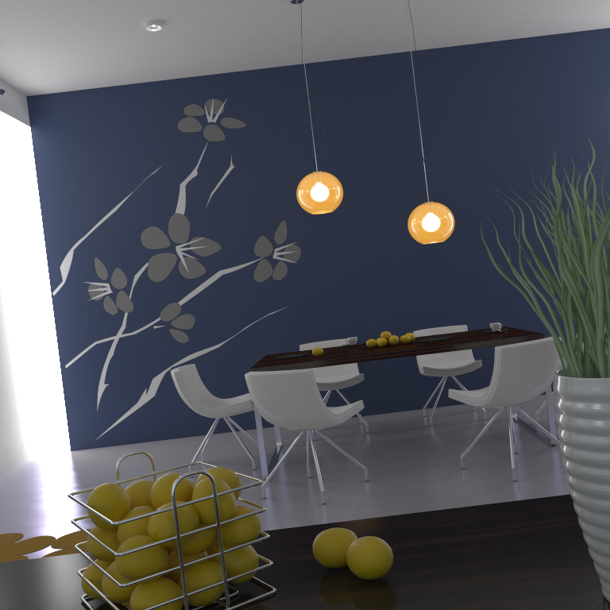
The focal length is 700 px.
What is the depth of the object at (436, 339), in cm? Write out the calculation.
Opposite edges: (418, 340), (451, 337)
True size ~ 24.7 cm
Size in the image = sqrt((451 - 418)**2 + (340 - 337)**2) = 33 px
Depth = focal length * true size / size in the image = 700 * 24.7 / 33 = 523.9 cm
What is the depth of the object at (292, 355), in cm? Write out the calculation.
Opposite edges: (274, 358), (310, 353)
True size ~ 27.4 cm
Size in the image = sqrt((310 - 274)**2 + (358 - 353)**2) = 36 px
Depth = focal length * true size / size in the image = 700 * 27.4 / 36 = 532.8 cm
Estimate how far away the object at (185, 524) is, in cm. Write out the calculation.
Opposite edges: (147, 525), (198, 525)
True size ~ 6.0 cm
Size in the image = 198 - 147 = 51 px
Depth = focal length * true size / size in the image = 700 * 6.0 / 51 = 82.4 cm
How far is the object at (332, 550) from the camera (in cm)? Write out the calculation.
Opposite edges: (314, 539), (355, 539)
True size ~ 5.5 cm
Size in the image = 355 - 314 = 41 px
Depth = focal length * true size / size in the image = 700 * 5.5 / 41 = 93.9 cm
